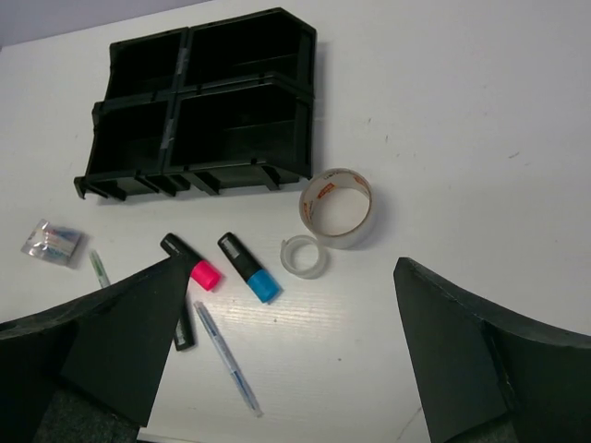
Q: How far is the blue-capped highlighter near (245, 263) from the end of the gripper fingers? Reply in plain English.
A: Distance is 11.9 in.
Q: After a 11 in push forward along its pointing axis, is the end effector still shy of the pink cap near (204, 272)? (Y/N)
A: N
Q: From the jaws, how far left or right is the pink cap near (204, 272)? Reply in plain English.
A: Close to 4.7 in to the left.
